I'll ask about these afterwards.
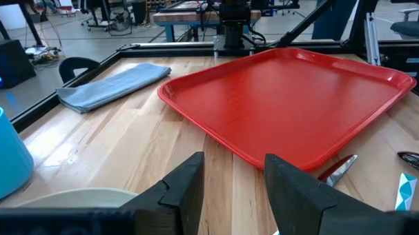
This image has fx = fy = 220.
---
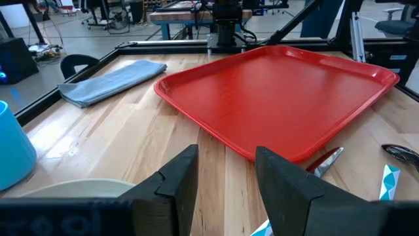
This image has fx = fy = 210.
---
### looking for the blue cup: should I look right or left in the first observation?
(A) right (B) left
B

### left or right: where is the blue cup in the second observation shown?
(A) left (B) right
A

